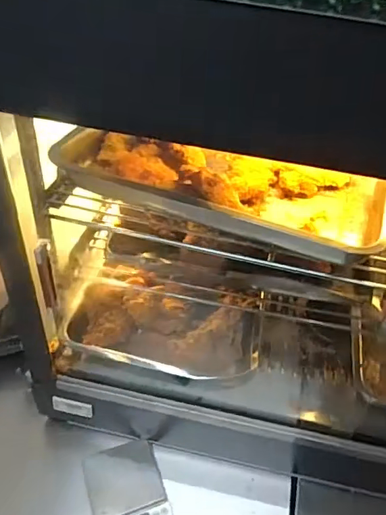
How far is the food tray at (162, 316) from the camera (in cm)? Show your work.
Endpoints: (72, 311), (258, 359)
True span ≈ 28.8 cm
Span in the image = √((258 - 72)² + (359 - 311)²) = 192 px
Focal length ≈ 480 px
Depth = focal length · true span / span in the image = 480 · 28.8 / 192 = 72.0 cm
